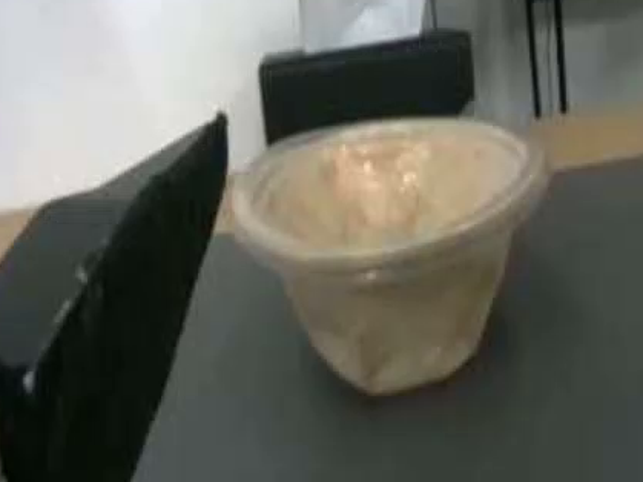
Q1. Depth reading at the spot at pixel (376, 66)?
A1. 26 inches.

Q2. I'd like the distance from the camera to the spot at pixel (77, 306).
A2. I'd estimate 4 inches.

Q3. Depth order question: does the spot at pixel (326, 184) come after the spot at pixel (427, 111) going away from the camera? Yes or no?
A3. No

